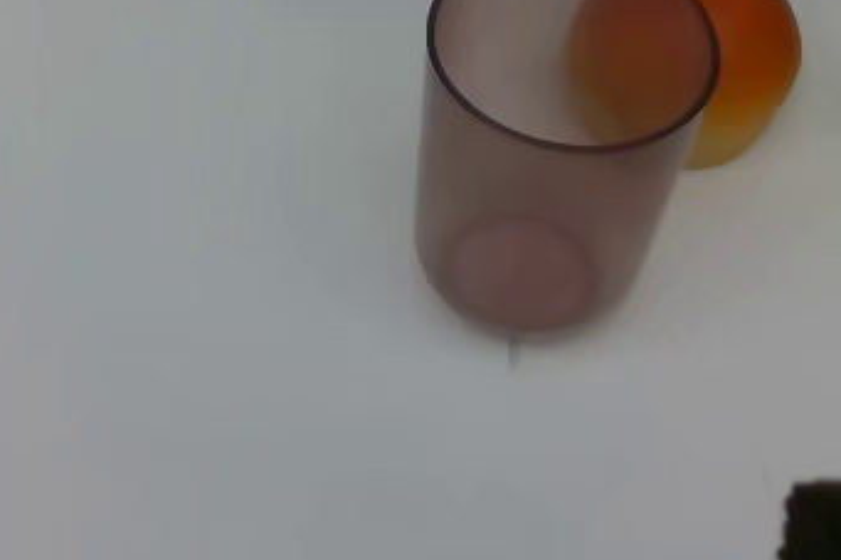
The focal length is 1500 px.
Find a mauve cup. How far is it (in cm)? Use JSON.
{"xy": [573, 55], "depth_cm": 40.6}
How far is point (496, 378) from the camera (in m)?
0.42
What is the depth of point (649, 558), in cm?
39.0
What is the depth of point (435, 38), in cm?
36.6
